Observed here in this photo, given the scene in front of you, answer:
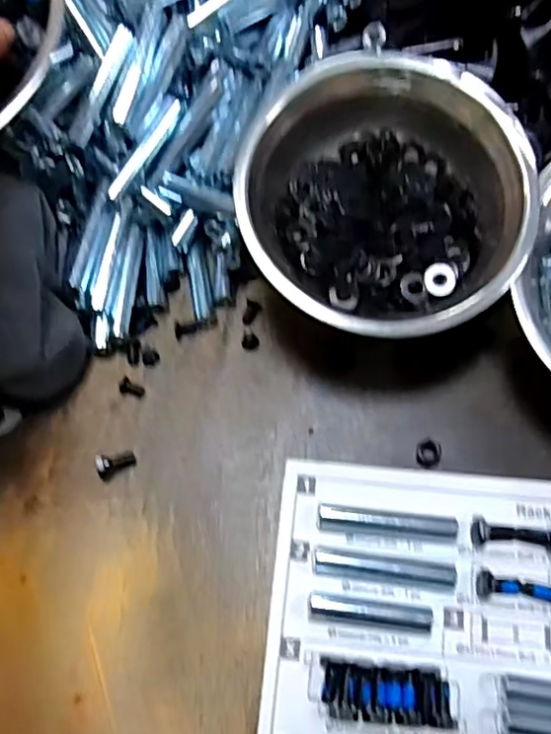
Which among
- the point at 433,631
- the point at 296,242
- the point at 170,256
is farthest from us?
the point at 170,256

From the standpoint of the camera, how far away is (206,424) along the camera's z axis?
0.442 metres

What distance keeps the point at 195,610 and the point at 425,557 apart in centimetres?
15.2

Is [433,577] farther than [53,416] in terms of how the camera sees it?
No

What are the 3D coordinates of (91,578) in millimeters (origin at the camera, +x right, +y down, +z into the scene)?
(-122, 141, 405)

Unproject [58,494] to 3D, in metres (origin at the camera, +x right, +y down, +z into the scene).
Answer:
(-0.150, 0.089, 0.428)

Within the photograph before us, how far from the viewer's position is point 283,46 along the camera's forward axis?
0.479 metres

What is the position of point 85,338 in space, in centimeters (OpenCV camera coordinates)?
(-13.6, -1.9, 45.0)

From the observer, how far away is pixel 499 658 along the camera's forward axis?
36.5 cm

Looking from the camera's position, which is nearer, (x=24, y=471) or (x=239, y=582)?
(x=239, y=582)

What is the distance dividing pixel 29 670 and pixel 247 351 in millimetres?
256

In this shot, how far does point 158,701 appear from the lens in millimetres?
374

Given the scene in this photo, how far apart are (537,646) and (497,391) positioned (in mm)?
168

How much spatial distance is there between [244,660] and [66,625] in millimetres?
118

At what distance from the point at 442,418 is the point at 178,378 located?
0.193 m

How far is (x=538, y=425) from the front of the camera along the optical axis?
424 mm

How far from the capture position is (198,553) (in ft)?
1.325

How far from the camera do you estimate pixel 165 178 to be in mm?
472

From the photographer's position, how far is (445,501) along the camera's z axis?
1.319ft

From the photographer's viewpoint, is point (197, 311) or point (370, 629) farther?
point (197, 311)

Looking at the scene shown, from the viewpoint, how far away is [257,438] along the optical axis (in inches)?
17.01

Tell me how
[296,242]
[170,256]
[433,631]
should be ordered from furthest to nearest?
[170,256]
[296,242]
[433,631]

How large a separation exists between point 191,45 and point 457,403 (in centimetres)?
32.3
